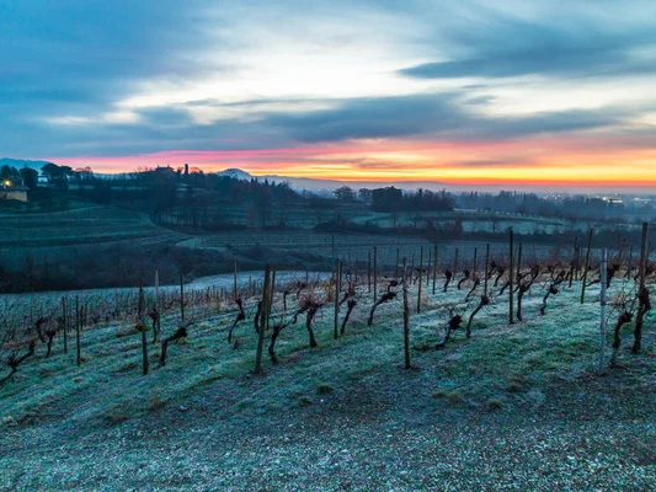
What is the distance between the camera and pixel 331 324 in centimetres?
1046

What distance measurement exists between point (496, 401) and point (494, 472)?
1.41m

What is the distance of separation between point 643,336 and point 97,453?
785 centimetres

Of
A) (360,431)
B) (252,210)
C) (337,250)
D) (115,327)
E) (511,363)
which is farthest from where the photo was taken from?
(252,210)

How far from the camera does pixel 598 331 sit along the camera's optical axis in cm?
787

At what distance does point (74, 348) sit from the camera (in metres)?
11.3

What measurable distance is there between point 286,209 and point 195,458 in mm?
61925

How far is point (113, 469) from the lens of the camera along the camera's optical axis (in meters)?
5.26

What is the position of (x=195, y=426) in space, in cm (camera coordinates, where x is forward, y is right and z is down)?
(627, -174, 235)

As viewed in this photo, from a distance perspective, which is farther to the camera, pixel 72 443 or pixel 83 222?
pixel 83 222

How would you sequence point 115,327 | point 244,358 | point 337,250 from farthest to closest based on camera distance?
1. point 337,250
2. point 115,327
3. point 244,358

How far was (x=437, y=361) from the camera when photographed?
7417mm

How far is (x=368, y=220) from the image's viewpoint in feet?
194

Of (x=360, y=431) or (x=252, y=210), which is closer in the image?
(x=360, y=431)

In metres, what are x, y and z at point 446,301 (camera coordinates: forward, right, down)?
(11.97, 2.89, 1.37)

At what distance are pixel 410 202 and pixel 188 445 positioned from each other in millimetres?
65586

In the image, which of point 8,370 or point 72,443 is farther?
point 8,370

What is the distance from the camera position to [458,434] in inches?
214

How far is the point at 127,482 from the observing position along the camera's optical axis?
16.2 ft

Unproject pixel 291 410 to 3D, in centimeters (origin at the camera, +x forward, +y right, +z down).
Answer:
(638, -49, 217)

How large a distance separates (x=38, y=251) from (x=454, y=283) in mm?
34610

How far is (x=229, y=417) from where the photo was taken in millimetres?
6406

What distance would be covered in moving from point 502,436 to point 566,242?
139 ft
